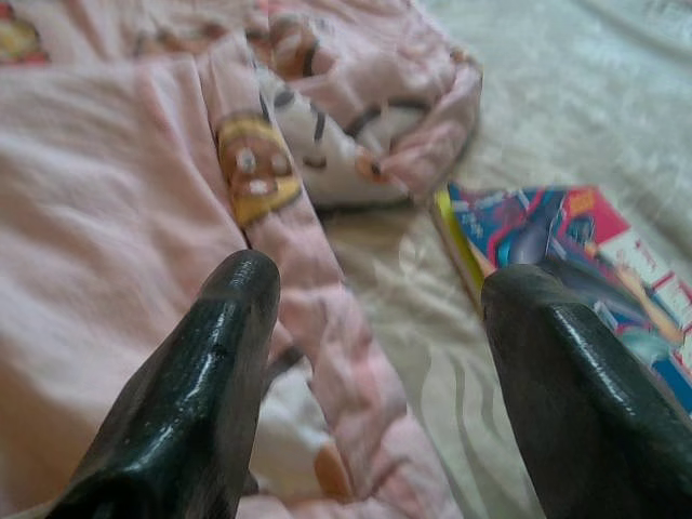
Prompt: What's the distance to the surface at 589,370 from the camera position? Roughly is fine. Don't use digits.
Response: sixty-one millimetres

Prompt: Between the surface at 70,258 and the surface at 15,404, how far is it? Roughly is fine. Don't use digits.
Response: sixty-six millimetres

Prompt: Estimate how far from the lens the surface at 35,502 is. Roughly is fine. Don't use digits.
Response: one hundred forty-four millimetres

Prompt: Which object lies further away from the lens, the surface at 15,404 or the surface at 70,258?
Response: the surface at 70,258

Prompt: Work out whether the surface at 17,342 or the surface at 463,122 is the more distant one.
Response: the surface at 463,122

